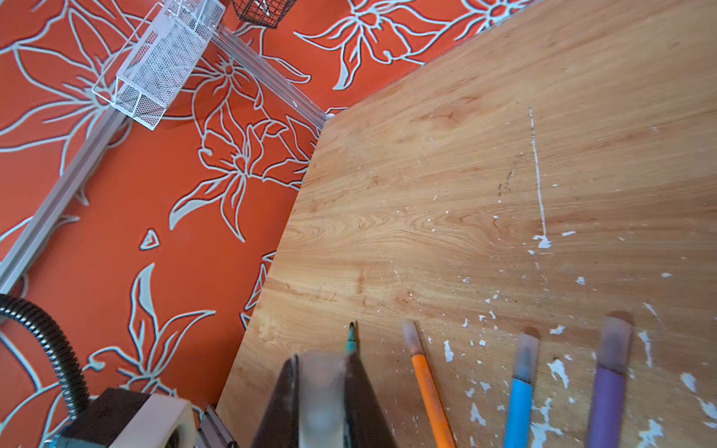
Determine whether point (336, 278) is positioned at a distance of less than 40 centimeters from the camera. Return JSON.
Answer: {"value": false}
Judging by depth only, is point (663, 192) nearer to the viewer than point (108, 399)? Return JSON.
Answer: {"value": false}
Determine whether point (286, 124) or point (210, 250) is closer to the camera. Return JSON.
Answer: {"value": "point (210, 250)"}
Measure point (210, 250) to point (663, 192), straight line. Give it in centimetres. Return JSON.
Answer: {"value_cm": 70.8}
camera to point (117, 16) distance pls
Give it in centimetres. Return JSON.
Answer: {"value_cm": 55.7}
How far away does point (586, 110) sit from the point where this was shot in centimetres? Return JSON.
Answer: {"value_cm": 34.5}
Distance of point (286, 124) relative to point (336, 278) in centimetres? Return JSON.
Answer: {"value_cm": 48.8}
